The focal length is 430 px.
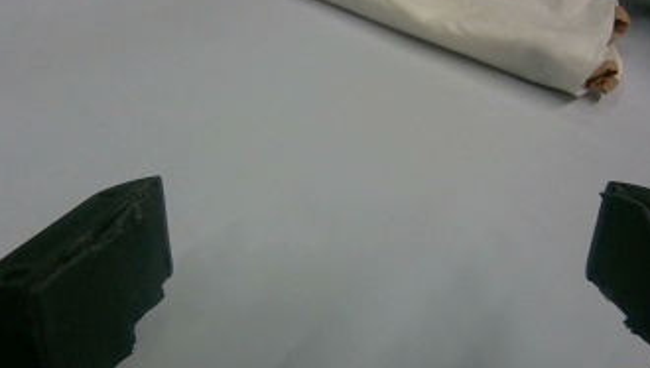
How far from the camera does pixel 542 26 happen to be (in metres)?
0.248

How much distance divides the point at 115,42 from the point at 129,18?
0.097 feet

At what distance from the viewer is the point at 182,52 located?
0.800 feet

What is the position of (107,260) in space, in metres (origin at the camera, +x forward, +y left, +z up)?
(0.069, 0.034, -0.012)

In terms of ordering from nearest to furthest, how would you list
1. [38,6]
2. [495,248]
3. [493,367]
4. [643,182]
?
[493,367] → [495,248] → [643,182] → [38,6]

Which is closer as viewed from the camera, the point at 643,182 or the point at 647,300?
the point at 647,300

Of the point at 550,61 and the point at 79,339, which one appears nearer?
the point at 79,339

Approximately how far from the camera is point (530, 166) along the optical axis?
195mm

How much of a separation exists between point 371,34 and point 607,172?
0.519ft

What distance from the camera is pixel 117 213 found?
0.241 ft

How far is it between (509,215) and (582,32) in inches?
5.57

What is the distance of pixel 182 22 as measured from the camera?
0.879 feet

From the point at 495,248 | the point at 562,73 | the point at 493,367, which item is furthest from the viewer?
the point at 562,73

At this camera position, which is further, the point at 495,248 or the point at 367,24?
the point at 367,24

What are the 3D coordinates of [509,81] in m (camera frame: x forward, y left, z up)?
(0.244, -0.107, 0.060)

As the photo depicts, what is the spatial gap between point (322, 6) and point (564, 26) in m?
0.155

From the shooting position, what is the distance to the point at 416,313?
0.464ft

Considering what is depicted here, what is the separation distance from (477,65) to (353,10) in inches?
3.78

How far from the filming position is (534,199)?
0.180m

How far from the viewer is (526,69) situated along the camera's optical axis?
24.0 centimetres

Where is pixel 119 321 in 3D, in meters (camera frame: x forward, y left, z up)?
(0.072, 0.034, -0.023)

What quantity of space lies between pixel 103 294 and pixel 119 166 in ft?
0.412

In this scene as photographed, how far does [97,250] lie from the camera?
2.61 inches
